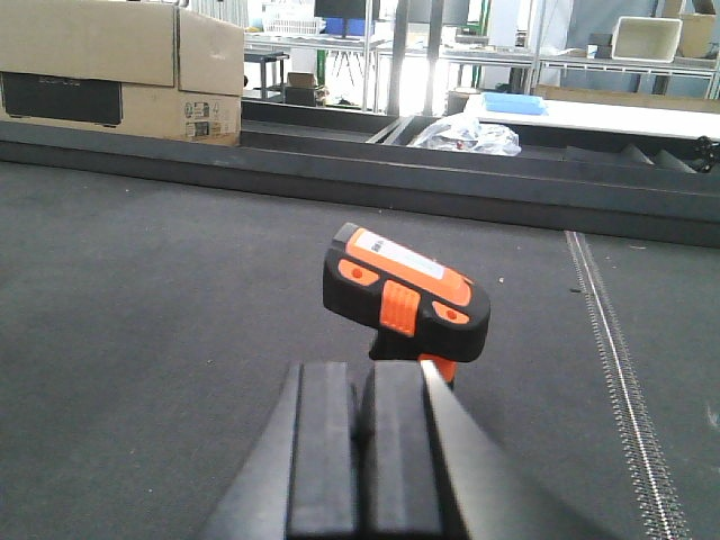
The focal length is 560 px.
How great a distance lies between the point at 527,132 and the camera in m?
1.872

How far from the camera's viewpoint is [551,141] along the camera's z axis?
6.138 ft

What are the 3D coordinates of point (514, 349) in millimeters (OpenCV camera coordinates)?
(160, 98, 569)

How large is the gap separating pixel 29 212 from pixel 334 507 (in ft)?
3.053

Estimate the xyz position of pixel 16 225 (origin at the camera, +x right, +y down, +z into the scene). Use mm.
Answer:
(-489, -40, 807)

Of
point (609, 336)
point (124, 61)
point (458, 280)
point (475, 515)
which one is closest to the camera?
point (475, 515)

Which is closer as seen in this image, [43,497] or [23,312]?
[43,497]

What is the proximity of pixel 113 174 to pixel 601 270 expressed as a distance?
0.852 m

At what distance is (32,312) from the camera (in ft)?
1.962

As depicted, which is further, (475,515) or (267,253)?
(267,253)

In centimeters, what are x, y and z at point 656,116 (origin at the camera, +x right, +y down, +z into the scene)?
(118.3, -54.4, 222.5)

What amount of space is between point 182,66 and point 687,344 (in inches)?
34.21

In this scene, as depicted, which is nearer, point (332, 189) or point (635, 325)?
point (635, 325)

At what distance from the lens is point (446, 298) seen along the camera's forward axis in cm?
32.1

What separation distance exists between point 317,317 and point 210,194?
0.456m

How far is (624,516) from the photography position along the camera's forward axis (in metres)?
0.387

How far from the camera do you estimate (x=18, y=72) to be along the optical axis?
3.417 ft

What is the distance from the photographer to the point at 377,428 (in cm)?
9.1

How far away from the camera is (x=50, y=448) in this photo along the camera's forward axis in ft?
1.378

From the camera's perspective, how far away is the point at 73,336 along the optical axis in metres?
0.558

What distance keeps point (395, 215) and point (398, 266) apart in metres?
0.588

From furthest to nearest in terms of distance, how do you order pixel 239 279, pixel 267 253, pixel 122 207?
pixel 122 207 → pixel 267 253 → pixel 239 279

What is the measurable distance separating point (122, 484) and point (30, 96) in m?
0.921
